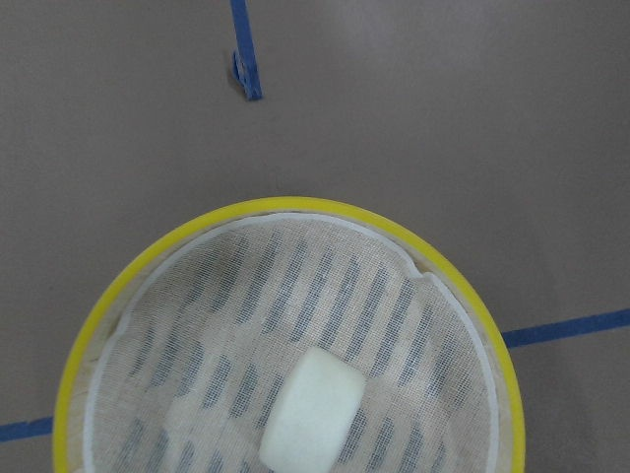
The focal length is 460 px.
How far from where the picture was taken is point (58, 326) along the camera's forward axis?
0.27 metres

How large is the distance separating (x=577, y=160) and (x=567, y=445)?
0.17m

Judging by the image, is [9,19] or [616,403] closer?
[616,403]

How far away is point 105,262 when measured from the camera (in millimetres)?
274

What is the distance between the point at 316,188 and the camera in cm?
27.7

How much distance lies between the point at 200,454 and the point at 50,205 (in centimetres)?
17.2

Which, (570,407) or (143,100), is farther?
(143,100)

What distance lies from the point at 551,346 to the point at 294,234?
0.533ft

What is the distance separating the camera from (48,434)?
265 mm

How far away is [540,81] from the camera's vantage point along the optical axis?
0.28 m

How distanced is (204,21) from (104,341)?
0.656 feet

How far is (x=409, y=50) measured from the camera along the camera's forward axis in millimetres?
286

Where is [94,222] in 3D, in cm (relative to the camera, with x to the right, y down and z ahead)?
(-13.4, -1.0, 27.8)

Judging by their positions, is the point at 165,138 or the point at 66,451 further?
the point at 165,138

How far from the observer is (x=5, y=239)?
0.910 ft

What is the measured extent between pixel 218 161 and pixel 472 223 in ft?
0.52

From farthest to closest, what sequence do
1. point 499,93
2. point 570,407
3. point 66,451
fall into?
point 499,93, point 570,407, point 66,451

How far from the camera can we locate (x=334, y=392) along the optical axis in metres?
0.23

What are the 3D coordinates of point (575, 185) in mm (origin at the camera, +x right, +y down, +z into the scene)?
(156, -32, 274)

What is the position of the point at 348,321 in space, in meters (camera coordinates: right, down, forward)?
(0.018, 0.045, 0.248)

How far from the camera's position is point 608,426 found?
0.26m

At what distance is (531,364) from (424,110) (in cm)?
16.2

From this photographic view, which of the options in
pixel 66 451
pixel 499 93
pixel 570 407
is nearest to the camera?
pixel 66 451
